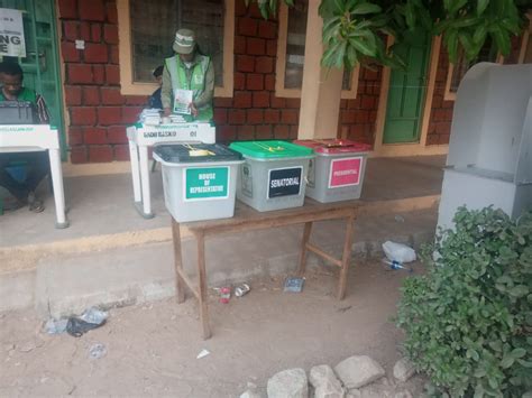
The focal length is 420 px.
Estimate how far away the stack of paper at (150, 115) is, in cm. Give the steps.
Opposite edges: (139, 116), (160, 116)
Actual span ≈ 17.3 cm
Apparent span = 160 - 139 = 21 px
Depth = focal length * actual span / apparent span = 420 * 17.3 / 21 = 346.0 cm
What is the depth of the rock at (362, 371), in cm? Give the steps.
Opposite edges: (340, 380), (376, 361)
Actual span ≈ 21.9 cm
Apparent span = sqrt((376 - 340)^2 + (380 - 361)^2) = 41 px
Depth = focal length * actual span / apparent span = 420 * 21.9 / 41 = 224.3 cm
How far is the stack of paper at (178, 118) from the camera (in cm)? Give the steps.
Opposite edges: (170, 120), (186, 120)
Actual span ≈ 13.8 cm
Apparent span = 186 - 170 = 16 px
Depth = focal length * actual span / apparent span = 420 * 13.8 / 16 = 362.2 cm
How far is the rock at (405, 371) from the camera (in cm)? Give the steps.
Opposite edges: (394, 377), (411, 362)
Actual span ≈ 12.5 cm
Apparent span = sqrt((411 - 394)^2 + (377 - 362)^2) = 23 px
Depth = focal length * actual span / apparent span = 420 * 12.5 / 23 = 228.3 cm
